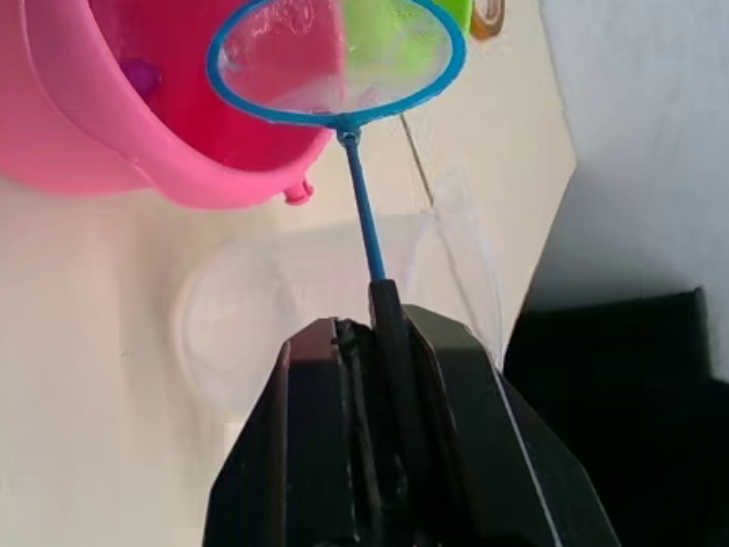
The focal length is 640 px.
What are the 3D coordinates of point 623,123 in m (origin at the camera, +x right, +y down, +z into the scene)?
(0.334, -0.194, 0.848)

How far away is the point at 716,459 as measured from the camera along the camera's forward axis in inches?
33.24

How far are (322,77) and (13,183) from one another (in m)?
0.10

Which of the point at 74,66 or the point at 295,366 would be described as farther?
the point at 74,66

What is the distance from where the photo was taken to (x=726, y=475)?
0.84 m

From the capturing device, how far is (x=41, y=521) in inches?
8.03

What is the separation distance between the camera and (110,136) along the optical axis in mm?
159

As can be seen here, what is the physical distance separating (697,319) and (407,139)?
0.71 meters

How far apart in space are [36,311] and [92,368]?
0.03m

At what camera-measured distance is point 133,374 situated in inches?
9.35

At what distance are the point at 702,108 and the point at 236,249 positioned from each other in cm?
72.3

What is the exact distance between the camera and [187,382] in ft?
0.85

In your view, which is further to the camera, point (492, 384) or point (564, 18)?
point (564, 18)

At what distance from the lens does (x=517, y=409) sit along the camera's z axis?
6.9 centimetres

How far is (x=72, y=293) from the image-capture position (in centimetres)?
21.7

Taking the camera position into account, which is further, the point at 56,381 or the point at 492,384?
the point at 56,381

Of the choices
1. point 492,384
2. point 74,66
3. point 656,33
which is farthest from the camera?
point 656,33

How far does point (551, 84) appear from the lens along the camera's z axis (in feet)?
2.58

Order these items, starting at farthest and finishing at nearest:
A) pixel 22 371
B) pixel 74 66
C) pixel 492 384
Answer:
pixel 22 371 → pixel 74 66 → pixel 492 384

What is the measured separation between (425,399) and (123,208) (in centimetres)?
19.5

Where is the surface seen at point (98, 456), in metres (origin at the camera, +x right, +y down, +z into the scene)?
(-0.095, 0.066, 0.222)

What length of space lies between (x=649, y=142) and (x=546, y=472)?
88.7 centimetres

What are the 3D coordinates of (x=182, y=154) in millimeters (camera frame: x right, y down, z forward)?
(-47, -31, 164)
